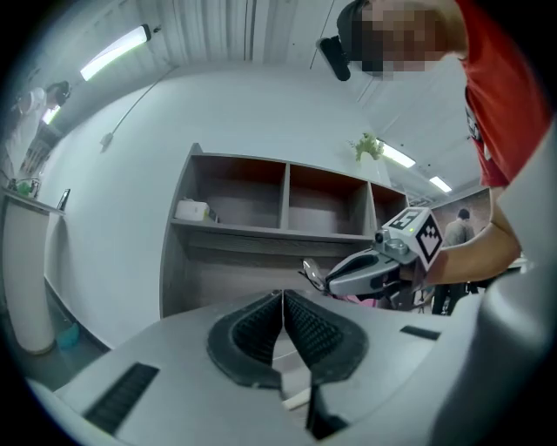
What is the distance between the camera and the white box seen at column 193, row 210? Round it.
The distance between the lens and the white box seen at column 193, row 210 is 12 inches.
Of point column 369, row 194 and point column 169, row 138, which one is farther from the camera?
Of the two, point column 169, row 138 and point column 369, row 194, the farther is point column 169, row 138.
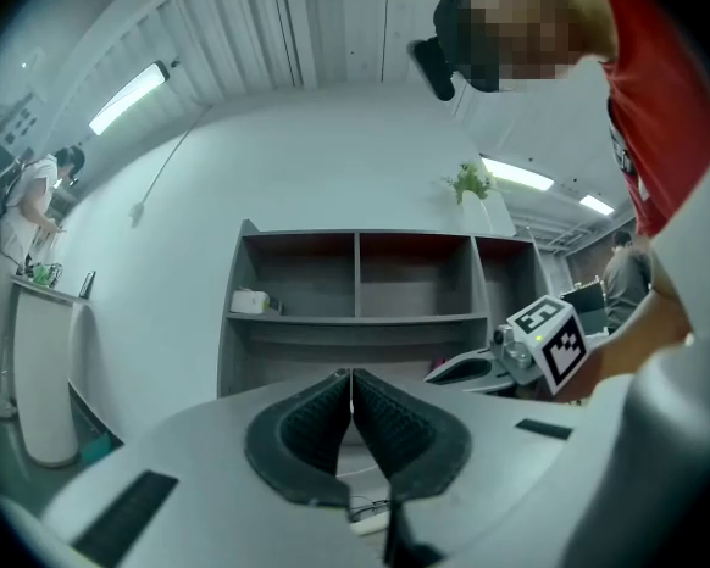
What is the distance between the camera and the white box seen at column 249, row 300? Round it.
The distance between the lens and the white box seen at column 249, row 300 is 15 inches.
Of point column 218, row 137 and point column 425, row 287, which one is farther from the camera?
Of the two, point column 425, row 287 and point column 218, row 137, the farther is point column 218, row 137.
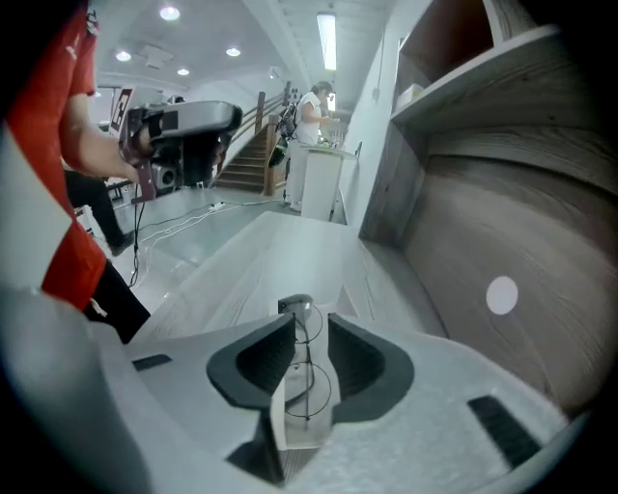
What is the distance between the camera and point column 420, row 255? Round it.
The distance between the lens and point column 420, row 255 is 12 inches.
Of point column 303, row 326 and point column 263, row 153, which one is farther from the camera?
Of the two, point column 263, row 153 and point column 303, row 326, the farther is point column 263, row 153.
